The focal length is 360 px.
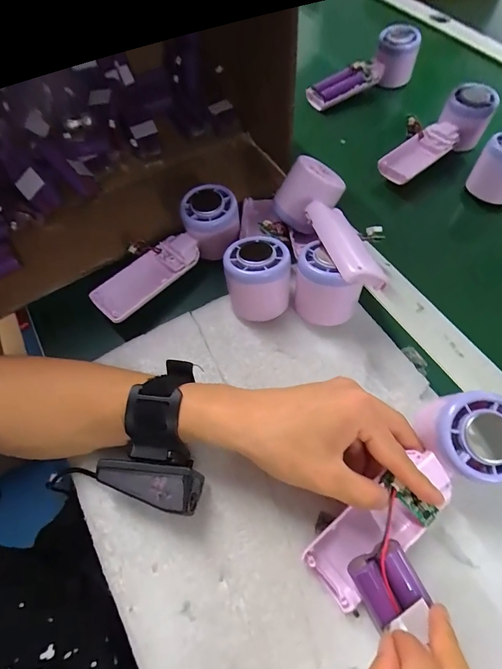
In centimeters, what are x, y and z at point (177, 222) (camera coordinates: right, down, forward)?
(-9.0, -13.8, 44.9)

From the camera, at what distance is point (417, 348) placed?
0.330m

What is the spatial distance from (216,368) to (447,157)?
397mm

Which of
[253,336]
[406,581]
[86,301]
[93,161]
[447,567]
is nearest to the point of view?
[406,581]

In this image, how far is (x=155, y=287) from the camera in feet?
1.115

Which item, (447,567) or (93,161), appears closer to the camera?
(447,567)

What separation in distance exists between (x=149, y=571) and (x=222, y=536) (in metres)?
0.053

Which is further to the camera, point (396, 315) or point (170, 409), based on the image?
point (396, 315)

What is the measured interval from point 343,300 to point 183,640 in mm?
258

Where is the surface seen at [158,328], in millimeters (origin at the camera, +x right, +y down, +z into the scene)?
(-85, -5, 336)

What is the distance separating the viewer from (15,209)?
380 mm

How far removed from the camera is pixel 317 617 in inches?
9.23

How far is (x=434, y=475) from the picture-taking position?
243 millimetres

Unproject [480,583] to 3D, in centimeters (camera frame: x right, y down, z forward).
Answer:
(15.1, 16.4, 24.0)

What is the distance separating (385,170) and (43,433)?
44.1 centimetres

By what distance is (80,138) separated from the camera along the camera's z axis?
1.359ft

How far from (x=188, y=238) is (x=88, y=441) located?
20.3 cm

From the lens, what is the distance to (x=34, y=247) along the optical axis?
0.425 metres

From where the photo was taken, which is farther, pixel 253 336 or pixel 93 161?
pixel 93 161

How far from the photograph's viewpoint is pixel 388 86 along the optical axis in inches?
21.35

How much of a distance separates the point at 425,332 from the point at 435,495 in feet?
0.518

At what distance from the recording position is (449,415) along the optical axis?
9.21 inches

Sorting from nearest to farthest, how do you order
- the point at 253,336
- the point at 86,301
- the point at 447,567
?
the point at 447,567
the point at 253,336
the point at 86,301
